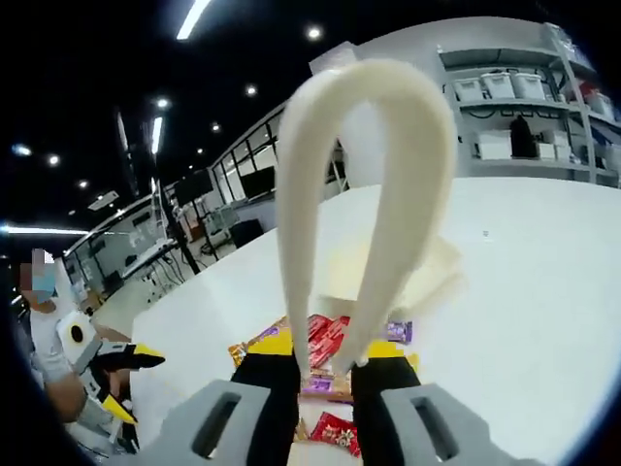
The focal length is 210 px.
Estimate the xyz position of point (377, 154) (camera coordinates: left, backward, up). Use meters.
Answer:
(-0.674, -2.247, 1.066)

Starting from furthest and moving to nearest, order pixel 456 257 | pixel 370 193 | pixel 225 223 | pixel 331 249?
1. pixel 225 223
2. pixel 370 193
3. pixel 331 249
4. pixel 456 257

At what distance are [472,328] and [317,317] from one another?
18.2 centimetres

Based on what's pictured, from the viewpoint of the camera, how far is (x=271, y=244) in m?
0.626

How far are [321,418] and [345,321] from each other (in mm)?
116

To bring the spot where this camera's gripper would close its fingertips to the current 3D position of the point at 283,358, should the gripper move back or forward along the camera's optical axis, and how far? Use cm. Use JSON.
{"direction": "back", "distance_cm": 5.1}

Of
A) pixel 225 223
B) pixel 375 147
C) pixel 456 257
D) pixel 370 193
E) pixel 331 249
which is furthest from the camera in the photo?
pixel 225 223

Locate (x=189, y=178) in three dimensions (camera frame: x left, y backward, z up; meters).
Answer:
(1.798, -2.261, 0.885)

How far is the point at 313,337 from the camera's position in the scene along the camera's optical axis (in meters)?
0.212

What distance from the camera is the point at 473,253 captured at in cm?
26.6

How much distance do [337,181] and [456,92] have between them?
6.069ft

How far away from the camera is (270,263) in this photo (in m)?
0.483

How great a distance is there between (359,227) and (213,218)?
13.933 feet

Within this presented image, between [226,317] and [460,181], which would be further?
[460,181]

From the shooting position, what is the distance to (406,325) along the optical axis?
19.8cm

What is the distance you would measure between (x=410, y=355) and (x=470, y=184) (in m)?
0.736

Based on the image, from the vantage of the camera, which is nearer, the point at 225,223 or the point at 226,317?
the point at 226,317

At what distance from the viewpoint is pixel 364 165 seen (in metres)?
2.422

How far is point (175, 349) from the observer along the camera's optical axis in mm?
251

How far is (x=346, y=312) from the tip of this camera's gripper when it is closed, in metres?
0.121

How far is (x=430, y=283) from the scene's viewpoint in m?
0.218

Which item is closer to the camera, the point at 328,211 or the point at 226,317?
the point at 226,317

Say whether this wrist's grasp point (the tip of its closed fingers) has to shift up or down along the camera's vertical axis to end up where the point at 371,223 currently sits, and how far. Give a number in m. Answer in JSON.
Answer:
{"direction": "up", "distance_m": 0.107}

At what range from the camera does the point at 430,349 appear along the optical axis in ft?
0.531

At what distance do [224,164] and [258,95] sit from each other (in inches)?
91.06

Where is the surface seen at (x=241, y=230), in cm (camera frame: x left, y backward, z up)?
(103.9, -248.6, 16.2)

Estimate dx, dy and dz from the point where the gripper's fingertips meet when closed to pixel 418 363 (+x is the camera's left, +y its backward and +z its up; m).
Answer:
(-0.077, -0.022, -0.055)
